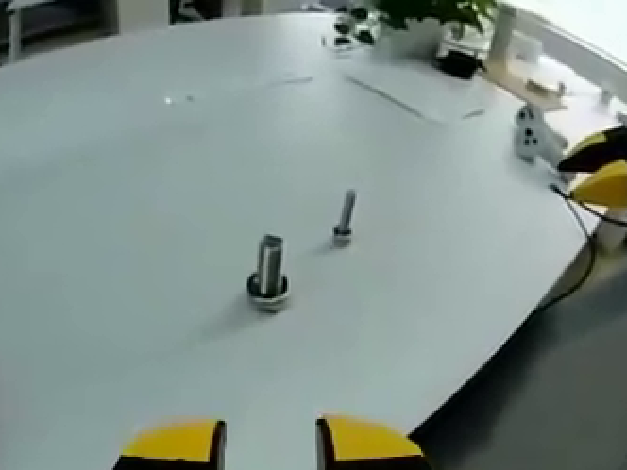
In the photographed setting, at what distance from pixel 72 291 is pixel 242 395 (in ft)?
0.604

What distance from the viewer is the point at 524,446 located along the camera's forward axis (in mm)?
253

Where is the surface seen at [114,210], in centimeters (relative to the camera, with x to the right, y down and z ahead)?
(-21.8, -2.8, 40.0)

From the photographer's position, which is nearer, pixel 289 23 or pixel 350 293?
pixel 350 293

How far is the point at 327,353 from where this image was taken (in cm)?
31.0

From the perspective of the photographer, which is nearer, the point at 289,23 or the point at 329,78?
the point at 329,78

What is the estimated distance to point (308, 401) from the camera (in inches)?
10.86

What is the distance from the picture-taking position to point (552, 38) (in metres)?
2.085

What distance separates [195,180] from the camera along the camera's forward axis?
0.458 meters

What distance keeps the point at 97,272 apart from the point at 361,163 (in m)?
0.359

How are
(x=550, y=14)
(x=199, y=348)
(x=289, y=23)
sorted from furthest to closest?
(x=550, y=14) > (x=289, y=23) > (x=199, y=348)

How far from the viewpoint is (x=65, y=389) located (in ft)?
0.799

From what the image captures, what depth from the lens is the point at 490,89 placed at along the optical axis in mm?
924

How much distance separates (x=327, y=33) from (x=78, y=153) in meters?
0.886

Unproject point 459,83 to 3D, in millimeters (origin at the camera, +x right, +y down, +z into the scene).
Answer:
(374, -374, 905)

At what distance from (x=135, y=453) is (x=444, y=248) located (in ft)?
1.303

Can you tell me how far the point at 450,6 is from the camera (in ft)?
2.882

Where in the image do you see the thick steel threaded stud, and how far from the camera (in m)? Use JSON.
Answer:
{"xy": [271, 259], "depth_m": 0.299}
